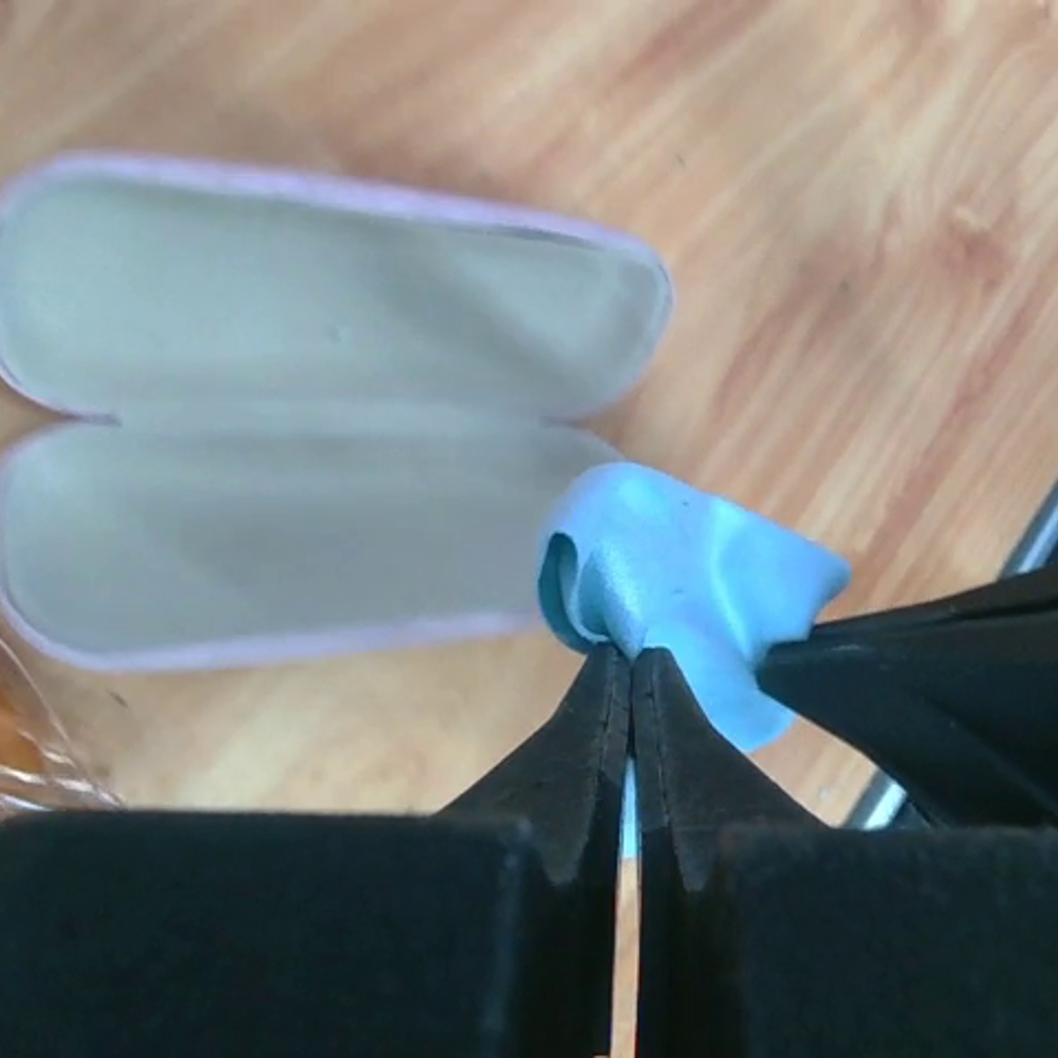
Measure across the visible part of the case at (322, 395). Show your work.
Actual size ≈ 12.2 cm
Opposite edges: (322, 177), (322, 653)
Size in the image = 653 - 177 = 476 px
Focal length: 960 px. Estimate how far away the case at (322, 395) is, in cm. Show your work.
Distance = focal length × actual size / size in the image = 960 × 12.2 / 476 = 24.6 cm
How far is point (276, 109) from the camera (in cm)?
23.5
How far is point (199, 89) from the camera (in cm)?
22.5
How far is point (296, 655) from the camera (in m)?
0.252
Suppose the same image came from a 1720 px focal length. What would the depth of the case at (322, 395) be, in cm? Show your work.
Distance = focal length × actual size / size in the image = 1720 × 12.2 / 476 = 44.1 cm
